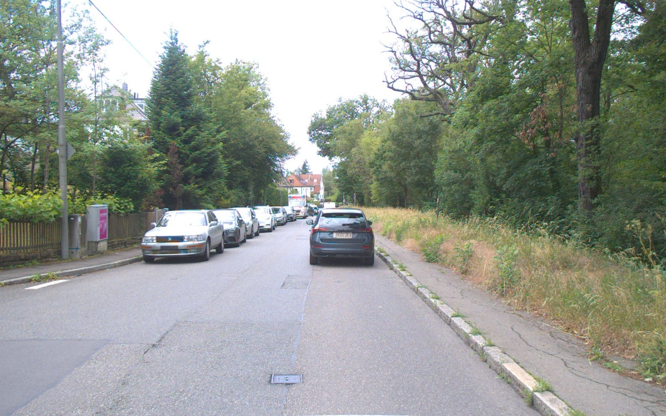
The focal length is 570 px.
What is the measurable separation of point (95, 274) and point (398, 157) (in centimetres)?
3136

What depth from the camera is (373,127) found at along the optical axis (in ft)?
250

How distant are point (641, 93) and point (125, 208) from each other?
16638 millimetres

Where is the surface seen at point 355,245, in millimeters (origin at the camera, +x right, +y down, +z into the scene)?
(559, 871, 14151)

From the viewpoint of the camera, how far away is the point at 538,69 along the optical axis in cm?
2087

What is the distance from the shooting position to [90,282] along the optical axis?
11.7 metres

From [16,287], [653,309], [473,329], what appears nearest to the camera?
[653,309]

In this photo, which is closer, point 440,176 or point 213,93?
point 440,176

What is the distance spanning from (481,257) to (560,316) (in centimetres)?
477

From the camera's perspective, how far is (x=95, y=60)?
19.5 metres

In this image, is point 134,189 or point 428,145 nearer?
point 134,189

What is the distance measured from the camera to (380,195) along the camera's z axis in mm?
67992

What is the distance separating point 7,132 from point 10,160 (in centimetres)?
323

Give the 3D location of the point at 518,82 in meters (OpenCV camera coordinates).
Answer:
(6.81, -4.38, 20.98)

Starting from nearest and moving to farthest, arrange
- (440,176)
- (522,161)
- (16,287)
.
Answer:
(16,287) → (522,161) → (440,176)

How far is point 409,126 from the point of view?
41427mm

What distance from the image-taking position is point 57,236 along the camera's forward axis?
14.8 metres

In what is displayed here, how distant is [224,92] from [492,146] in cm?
2674

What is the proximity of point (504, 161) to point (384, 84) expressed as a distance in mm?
15798

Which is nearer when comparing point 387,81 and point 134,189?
point 134,189

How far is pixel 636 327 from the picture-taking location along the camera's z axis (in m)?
5.53

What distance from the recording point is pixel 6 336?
6706 mm

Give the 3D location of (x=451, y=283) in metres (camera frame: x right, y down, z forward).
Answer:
(2.27, 1.38, 10.95)
